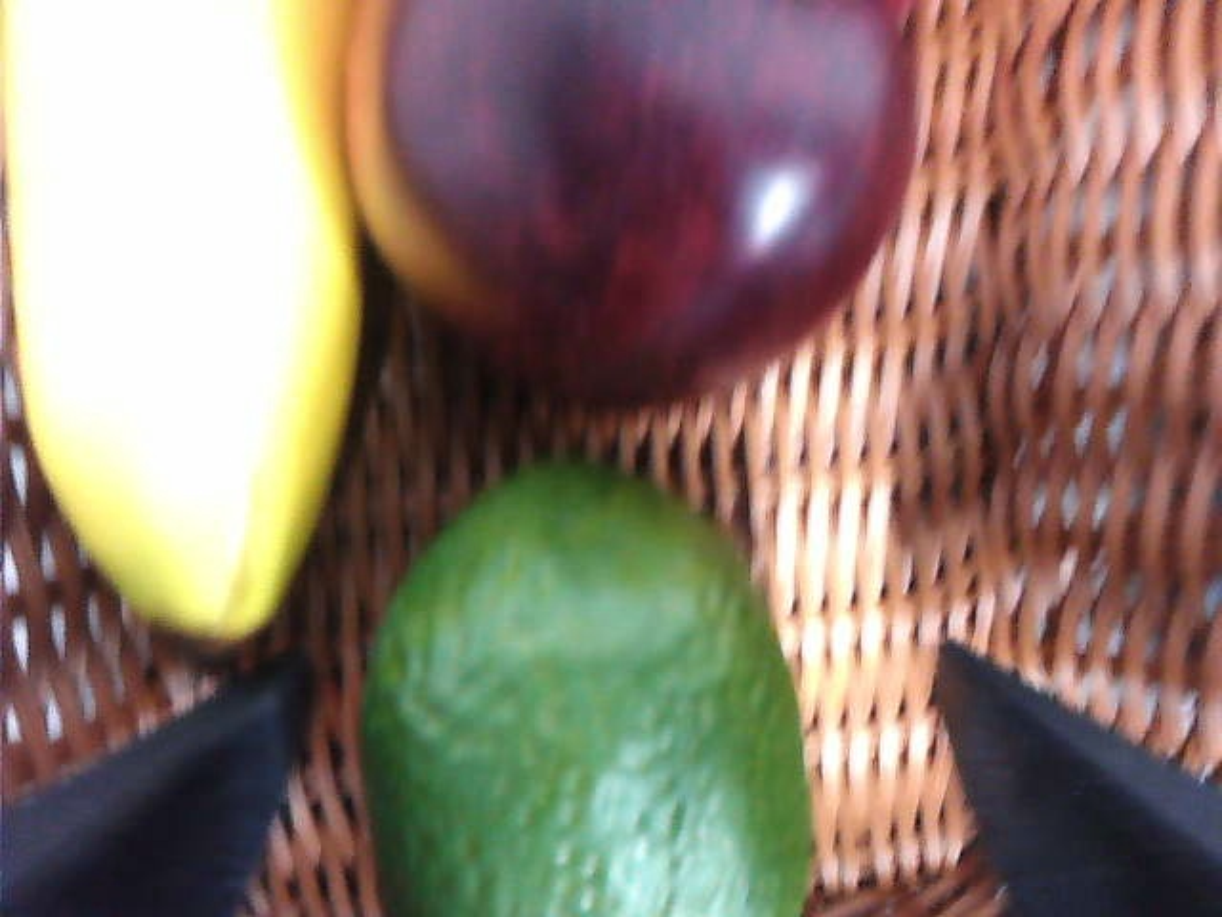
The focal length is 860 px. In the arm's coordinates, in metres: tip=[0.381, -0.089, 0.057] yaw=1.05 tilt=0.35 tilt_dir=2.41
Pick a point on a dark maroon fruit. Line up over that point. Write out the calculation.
Dark maroon fruit: at (642, 182)
Where the gripper would land: (631, 667)
Gap right in the image ≈ -0.002 m
Gap up in the image ≈ 0.056 m
Image right, in the arm's axes = (cos(yaw), sin(yaw)) = (cos(1.05), sin(1.05)) = (0.498, 0.867)
Image up, in the arm's axes = (-sin(yaw), cos(yaw)) = (-0.867, 0.498)
Move = gap right × image right + gap up × image up = -0.002 × (0.498, 0.867) + 0.056 × (-0.867, 0.498) = (-0.050, 0.026) m
Target = tip + move = (0.381, -0.089) + (-0.050, 0.026) = (0.331, -0.063) m
Distance to move = √((-0.050)² + 0.026²) = 0.056 m
Lined up before the move (within 0.02 m)? 0.056 ≥ 0.02, so no
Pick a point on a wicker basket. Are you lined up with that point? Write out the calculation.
Wicker basket: at (993, 383)
Where the gripper would land: (631, 667)
Gap right in the image ≈ 0.062 m
Gap up in the image ≈ 0.041 m
Image right, in the arm's axes = (cos(yaw), sin(yaw)) = (cos(1.05), sin(1.05)) = (0.498, 0.867)
Image up, in the arm's axes = (-sin(yaw), cos(yaw)) = (-0.867, 0.498)
Move = gap right × image right + gap up × image up = 0.062 × (0.498, 0.867) + 0.041 × (-0.867, 0.498) = (-0.005, 0.074) m
Target = tip + move = (0.381, -0.089) + (-0.005, 0.074) = (0.376, -0.015) m
Distance to move = √((-0.005)² + 0.074²) = 0.074 m
Lined up (within 0.02 m)? 0.074 ≥ 0.02, so no
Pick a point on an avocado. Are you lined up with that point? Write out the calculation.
Avocado: at (583, 707)
Where the gripper would land: (631, 667)
Gap right in the image ≈ -0.007 m
Gap up in the image ≈ 0.003 m
Image right, in the arm's axes = (cos(yaw), sin(yaw)) = (cos(1.05), sin(1.05)) = (0.498, 0.867)
Image up, in the arm's axes = (-sin(yaw), cos(yaw)) = (-0.867, 0.498)
Move = gap right × image right + gap up × image up = -0.007 × (0.498, 0.867) + 0.003 × (-0.867, 0.498) = (-0.006, -0.005) m
Target = tip + move = (0.381, -0.089) + (-0.006, -0.005) = (0.375, -0.094) m
Distance to move = √((-0.006)² + (-0.005)²) = 0.008 m
Lined up (within 0.02 m)? 0.008 < 0.02, so yes
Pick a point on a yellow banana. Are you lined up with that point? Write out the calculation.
Yellow banana: at (184, 289)
Where the gripper would land: (631, 667)
Gap right in the image ≈ -0.053 m
Gap up in the image ≈ 0.050 m
Image right, in the arm's axes = (cos(yaw), sin(yaw)) = (cos(1.05), sin(1.05)) = (0.498, 0.867)
Image up, in the arm's axes = (-sin(yaw), cos(yaw)) = (-0.867, 0.498)
Move = gap right × image right + gap up × image up = -0.053 × (0.498, 0.867) + 0.050 × (-0.867, 0.498) = (-0.070, -0.021) m
Target = tip + move = (0.381, -0.089) + (-0.070, -0.021) = (0.311, -0.110) m
Distance to move = √((-0.070)² + (-0.021)²) = 0.073 m
Lined up (within 0.02 m)? 0.073 ≥ 0.02, so no
